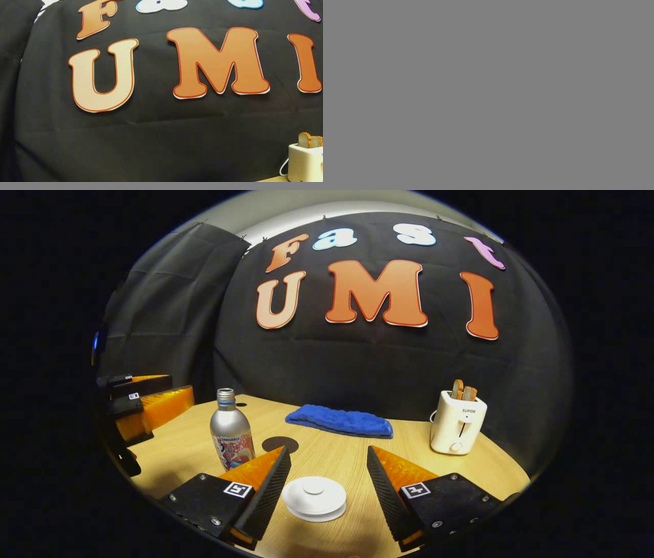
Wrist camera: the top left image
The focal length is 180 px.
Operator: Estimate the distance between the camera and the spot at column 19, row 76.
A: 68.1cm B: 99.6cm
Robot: A
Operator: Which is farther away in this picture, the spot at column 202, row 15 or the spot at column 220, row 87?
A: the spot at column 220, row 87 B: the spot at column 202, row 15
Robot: B
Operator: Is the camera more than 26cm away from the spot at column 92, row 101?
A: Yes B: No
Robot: A
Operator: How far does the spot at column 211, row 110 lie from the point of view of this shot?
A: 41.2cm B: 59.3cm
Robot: B
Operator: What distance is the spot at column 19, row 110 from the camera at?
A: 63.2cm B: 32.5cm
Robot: A
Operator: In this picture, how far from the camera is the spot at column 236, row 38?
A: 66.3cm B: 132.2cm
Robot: A
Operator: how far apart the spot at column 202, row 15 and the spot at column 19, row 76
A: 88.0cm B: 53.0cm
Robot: A
